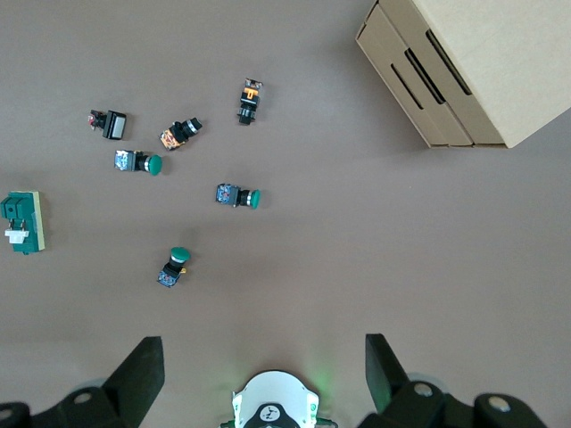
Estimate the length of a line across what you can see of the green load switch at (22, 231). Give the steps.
True size ≈ 12.2 cm
Edge pixels: (18, 192), (25, 254)
Size in pixels = √((25 − 18)² + (254 − 192)²) = 62 px
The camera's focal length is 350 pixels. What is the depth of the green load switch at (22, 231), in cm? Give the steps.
Distance = focal length × true size / size in pixels = 350 × 12.2 / 62 = 68.9 cm
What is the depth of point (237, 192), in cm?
64.5
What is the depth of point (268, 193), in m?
0.671
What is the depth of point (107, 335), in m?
0.743
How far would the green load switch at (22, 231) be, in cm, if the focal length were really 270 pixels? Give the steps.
Distance = focal length × true size / size in pixels = 270 × 12.2 / 62 = 53.1 cm
